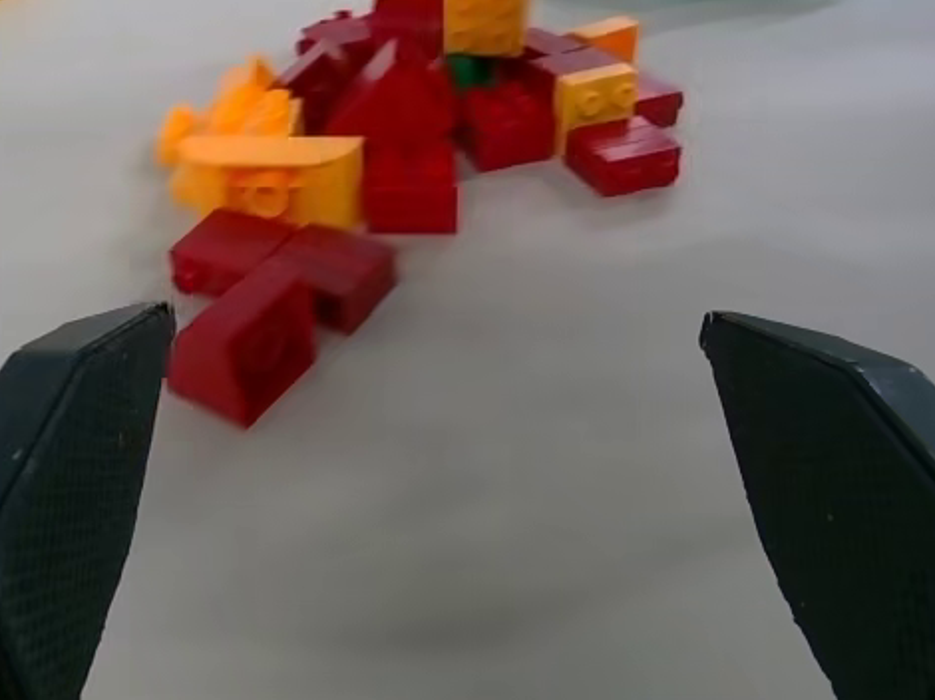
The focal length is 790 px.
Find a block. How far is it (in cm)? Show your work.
Position in the image: (235, 360)
Endpoints: (194, 401), (308, 287)
Apparent size = sqrt((308 - 194)^2 + (401 - 287)^2) = 161 px
True size: about 4.1 cm
Depth = focal length * true size / apparent size = 790 * 4.1 / 161 = 20.1 cm
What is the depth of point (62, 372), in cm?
7.2
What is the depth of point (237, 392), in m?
0.189
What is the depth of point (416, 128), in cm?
27.0
